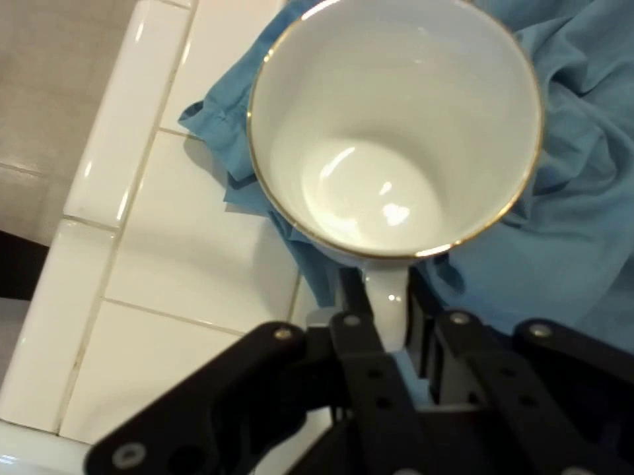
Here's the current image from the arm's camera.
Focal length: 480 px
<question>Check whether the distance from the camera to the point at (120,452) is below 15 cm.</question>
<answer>yes</answer>
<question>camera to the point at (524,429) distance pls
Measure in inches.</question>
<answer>Roughly 3.2 in from the viewpoint.</answer>
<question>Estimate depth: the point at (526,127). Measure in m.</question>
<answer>The depth is 0.165 m.</answer>
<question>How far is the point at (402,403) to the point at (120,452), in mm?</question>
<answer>51 mm</answer>
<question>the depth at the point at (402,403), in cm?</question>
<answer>It's about 9.0 cm away.</answer>
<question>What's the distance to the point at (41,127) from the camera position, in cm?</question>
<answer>Around 126.1 cm.</answer>
